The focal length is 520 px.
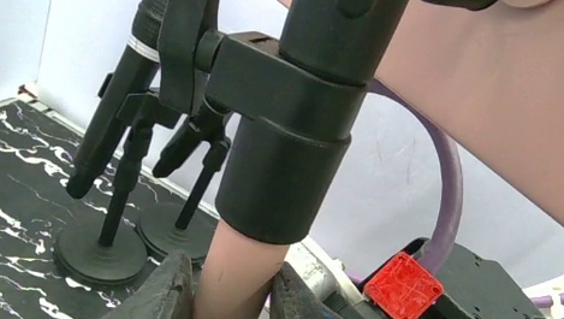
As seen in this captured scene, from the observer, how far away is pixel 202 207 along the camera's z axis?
30.72 inches

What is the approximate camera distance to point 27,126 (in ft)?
2.440

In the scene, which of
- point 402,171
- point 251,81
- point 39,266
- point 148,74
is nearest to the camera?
point 251,81

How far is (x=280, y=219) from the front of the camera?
11.4cm

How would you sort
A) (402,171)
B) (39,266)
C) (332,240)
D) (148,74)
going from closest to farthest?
(148,74) → (39,266) → (402,171) → (332,240)

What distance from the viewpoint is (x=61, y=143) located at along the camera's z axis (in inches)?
29.45

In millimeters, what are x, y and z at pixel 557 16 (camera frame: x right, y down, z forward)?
(61, -31, 123)

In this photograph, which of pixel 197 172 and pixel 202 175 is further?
pixel 197 172

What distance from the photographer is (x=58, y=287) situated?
53.9 cm

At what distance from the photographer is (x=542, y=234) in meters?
0.705

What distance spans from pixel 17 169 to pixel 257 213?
649 mm

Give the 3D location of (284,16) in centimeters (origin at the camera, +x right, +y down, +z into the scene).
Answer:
(0.1, -18.5, 69.9)

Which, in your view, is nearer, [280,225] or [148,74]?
[280,225]

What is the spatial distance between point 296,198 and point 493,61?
0.206ft

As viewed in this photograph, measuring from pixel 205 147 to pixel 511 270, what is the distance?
18.64 inches

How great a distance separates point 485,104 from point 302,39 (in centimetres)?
5.9

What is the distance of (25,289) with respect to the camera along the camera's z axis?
1.693ft

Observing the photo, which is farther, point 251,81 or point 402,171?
point 402,171

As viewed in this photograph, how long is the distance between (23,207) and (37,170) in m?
0.082

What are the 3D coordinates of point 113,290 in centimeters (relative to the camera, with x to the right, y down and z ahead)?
(-19.2, 14.9, 56.8)

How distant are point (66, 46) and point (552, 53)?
811 mm

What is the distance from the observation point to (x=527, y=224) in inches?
27.79

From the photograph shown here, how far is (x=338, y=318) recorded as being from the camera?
9.8 centimetres
